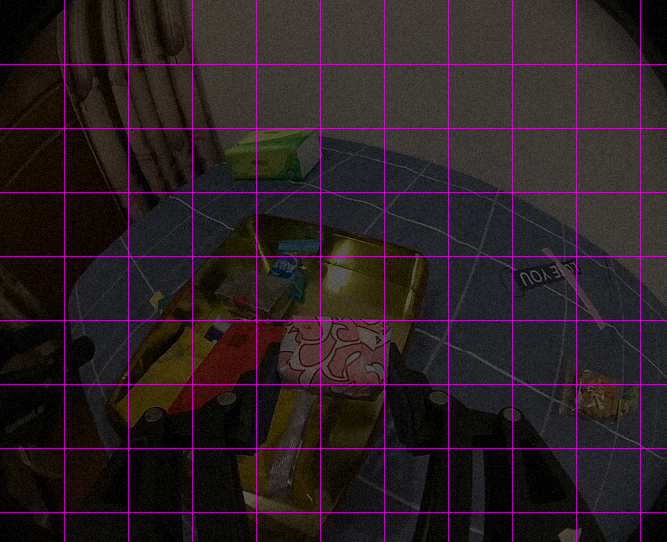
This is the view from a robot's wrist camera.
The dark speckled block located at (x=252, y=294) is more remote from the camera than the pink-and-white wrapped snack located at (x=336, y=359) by 10.4 centimetres.
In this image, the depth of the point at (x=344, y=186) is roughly 34.4 centimetres.
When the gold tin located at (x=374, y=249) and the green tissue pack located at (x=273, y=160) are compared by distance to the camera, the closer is the gold tin.
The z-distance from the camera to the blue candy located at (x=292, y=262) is 22.6 centimetres.
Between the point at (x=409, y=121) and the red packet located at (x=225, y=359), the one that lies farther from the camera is the point at (x=409, y=121).
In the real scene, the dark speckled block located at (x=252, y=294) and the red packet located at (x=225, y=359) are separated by 6.3 centimetres, point to point.
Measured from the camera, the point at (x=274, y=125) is 55.1 centimetres away.
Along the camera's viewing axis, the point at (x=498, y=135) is 28.1 centimetres out.
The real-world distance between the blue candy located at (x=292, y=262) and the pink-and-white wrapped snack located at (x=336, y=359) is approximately 13.8 centimetres.
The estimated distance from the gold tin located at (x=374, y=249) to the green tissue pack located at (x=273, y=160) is 23.8 centimetres.
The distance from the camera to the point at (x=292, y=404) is 13.9 centimetres.
